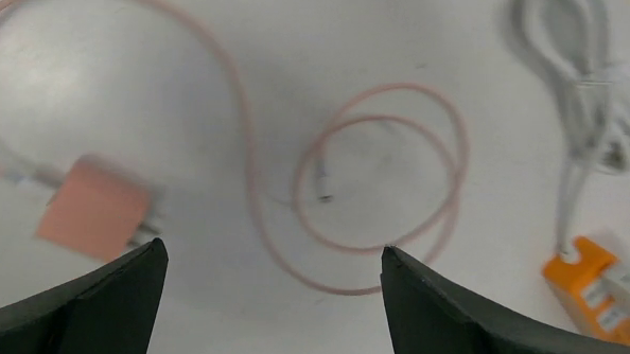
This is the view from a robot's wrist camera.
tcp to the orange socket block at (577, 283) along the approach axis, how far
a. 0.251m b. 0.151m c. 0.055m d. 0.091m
d
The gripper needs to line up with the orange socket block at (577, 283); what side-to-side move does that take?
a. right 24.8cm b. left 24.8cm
a
